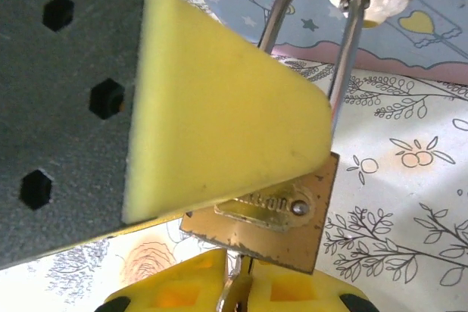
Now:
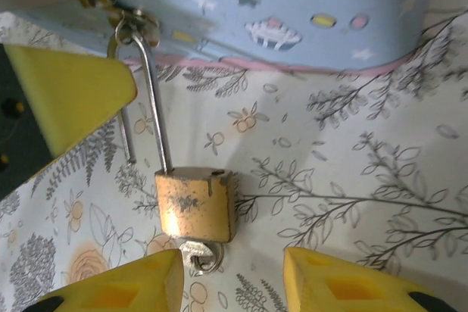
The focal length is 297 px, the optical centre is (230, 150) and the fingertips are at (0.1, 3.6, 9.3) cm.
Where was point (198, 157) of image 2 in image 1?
[337, 180]
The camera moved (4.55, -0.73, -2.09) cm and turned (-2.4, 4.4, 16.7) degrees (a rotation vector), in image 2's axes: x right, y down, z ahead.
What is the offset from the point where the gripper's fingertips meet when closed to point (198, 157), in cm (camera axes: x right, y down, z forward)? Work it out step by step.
Same point in image 1: (337, 180)
Lens distortion: small
With the camera's turn undone = (337, 180) rotated by (2.4, -4.4, -16.7) degrees = (314, 139)
Disparity in x = 314 - 198 = 116 px
Pixels from centre = 314 - 230 = 84 px
Depth = (focal length · move right - pixels from centre · move ahead) / disparity = (297 · 4.55 - 84 · (-2.09)) / 116 = (1351.35 - (-175.56)) / 116 = 1526.91 / 116 = 13.2 cm
Right of the camera = (x - centre x) · depth / focal length = (198 - 230) · 13.2 / 297 = -1.4 cm
Down from the camera = (y - centre y) · depth / focal length = (157 - 150) · 13.2 / 297 = 0.3 cm
From the fingertips = (right, down, depth) - fingertips = (-1.4, 0.3, 13.2) - (0.1, 3.6, 9.3) = (-1.5, -3.3, 3.9) cm
If I closed now, would that point be between the fingertips? no
